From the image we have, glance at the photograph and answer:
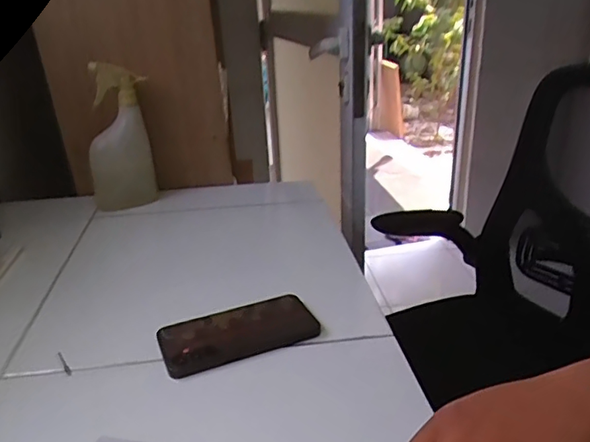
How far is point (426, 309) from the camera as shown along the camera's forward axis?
117.9 cm

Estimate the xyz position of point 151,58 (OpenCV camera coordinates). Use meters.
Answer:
(-0.244, -0.277, 0.868)

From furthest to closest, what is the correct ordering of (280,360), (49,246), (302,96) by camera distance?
(302,96), (49,246), (280,360)

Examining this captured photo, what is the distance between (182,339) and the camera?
0.523 m

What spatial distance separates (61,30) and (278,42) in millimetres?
877

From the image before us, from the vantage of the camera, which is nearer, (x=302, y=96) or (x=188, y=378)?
(x=188, y=378)

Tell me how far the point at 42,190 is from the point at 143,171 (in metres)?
0.210

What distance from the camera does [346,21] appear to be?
101.4cm

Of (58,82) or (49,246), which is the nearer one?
(49,246)

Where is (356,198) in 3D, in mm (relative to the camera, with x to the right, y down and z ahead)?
(140, -51, 1166)

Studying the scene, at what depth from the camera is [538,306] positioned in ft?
3.684

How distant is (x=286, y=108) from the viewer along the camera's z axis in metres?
1.692

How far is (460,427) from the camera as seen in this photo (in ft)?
0.798

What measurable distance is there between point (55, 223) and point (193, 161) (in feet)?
0.858

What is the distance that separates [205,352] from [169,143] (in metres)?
0.527

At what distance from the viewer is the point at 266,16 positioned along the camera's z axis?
165.6cm

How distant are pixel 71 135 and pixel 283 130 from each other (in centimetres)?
94.5

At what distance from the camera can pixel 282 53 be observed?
1577 millimetres

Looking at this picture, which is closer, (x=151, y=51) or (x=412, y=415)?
(x=412, y=415)

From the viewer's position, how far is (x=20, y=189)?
928mm

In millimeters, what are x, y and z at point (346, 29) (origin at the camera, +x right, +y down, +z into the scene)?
(103, -380, 1010)

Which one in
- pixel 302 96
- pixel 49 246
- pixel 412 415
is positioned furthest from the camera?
pixel 302 96

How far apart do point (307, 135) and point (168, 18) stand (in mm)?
866
